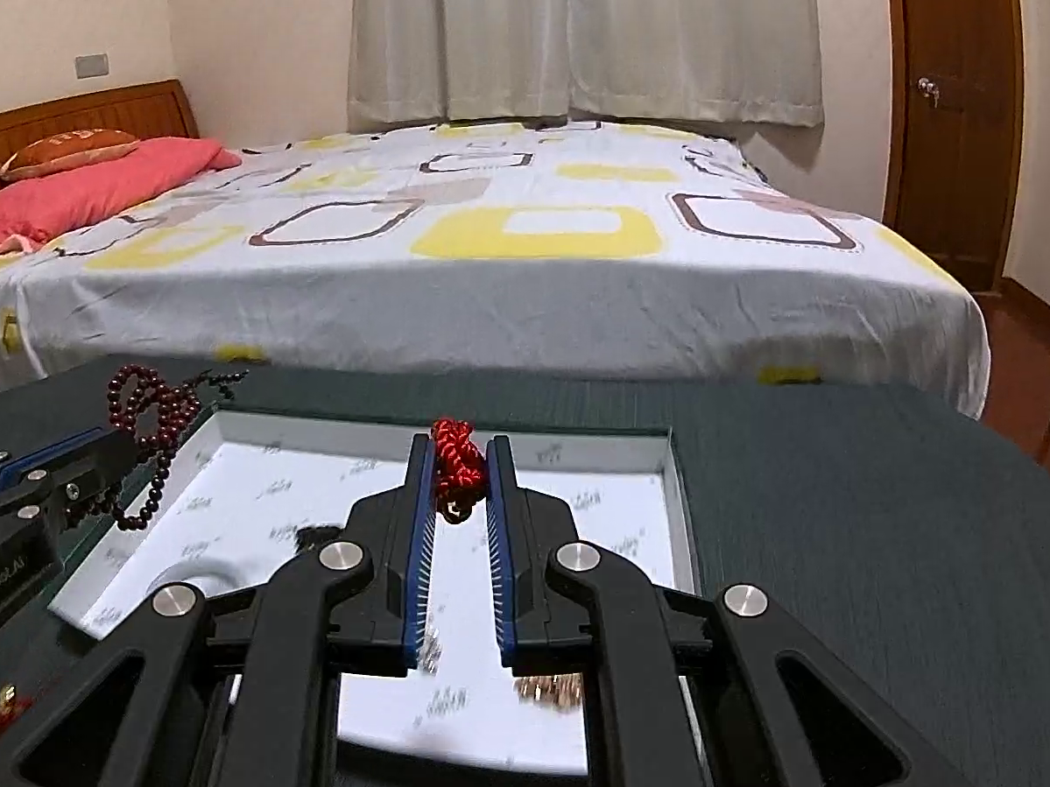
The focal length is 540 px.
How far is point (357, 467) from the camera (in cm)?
35.7
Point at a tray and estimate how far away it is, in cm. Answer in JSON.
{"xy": [250, 480], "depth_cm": 34.9}
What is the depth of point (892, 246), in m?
0.494
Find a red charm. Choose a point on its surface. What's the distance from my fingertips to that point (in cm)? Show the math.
Where the fingertips would meet: at (465, 468), depth ≈ 12.9 cm
Red charm: at (459, 488), depth ≈ 11.4 cm
Forward = object depth − fingertip depth = 11.4 − 12.9 = -1.5 cm
Right of the fingertips ≈ -0.1 cm
Down from the fingertips ≈ 0.0 cm
Total distance = √(forward² + right² + down²) = √((-1.5)² + (-0.1)² + 0.0²) = 1.5 cm
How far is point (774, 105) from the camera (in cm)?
150.5
